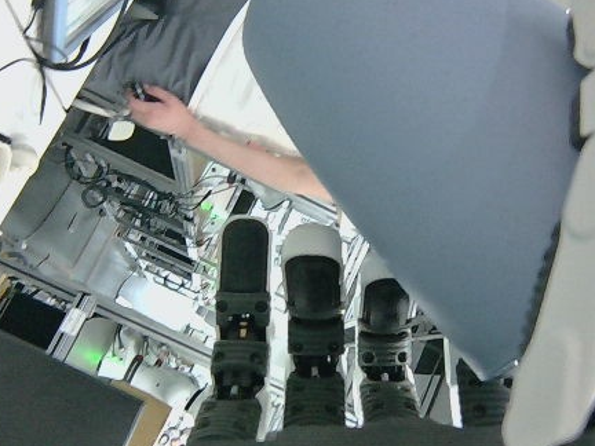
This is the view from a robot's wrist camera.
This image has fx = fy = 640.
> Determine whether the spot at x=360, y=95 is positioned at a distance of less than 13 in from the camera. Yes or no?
Yes.
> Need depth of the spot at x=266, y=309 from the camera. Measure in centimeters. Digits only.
19.8
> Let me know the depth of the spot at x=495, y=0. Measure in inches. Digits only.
5.9
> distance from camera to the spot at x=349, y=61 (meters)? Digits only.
0.153
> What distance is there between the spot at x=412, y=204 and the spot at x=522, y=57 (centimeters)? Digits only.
4.0
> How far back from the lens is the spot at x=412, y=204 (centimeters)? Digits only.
14.7
